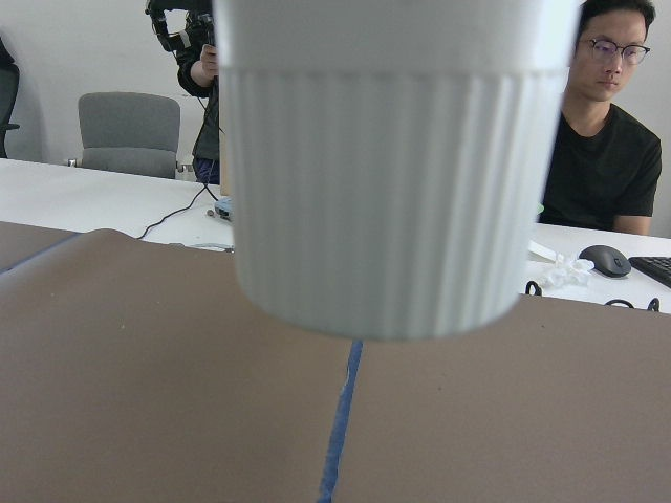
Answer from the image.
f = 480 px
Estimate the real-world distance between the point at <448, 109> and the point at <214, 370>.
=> 12 inches
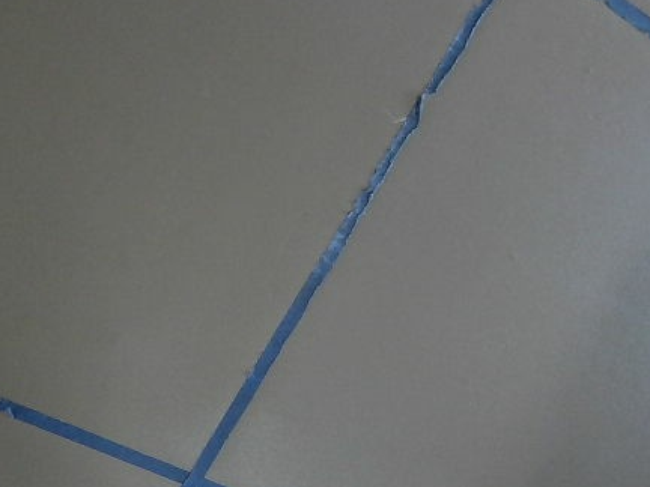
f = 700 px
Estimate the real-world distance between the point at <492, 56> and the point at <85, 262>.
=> 11 inches
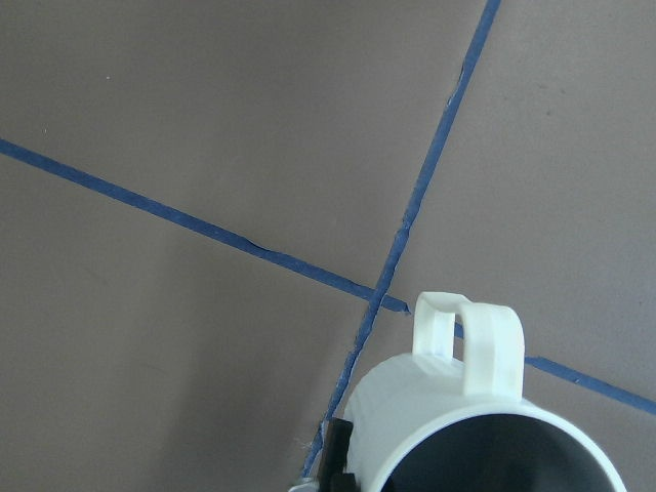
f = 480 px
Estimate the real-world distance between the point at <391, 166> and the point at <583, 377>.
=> 9 inches
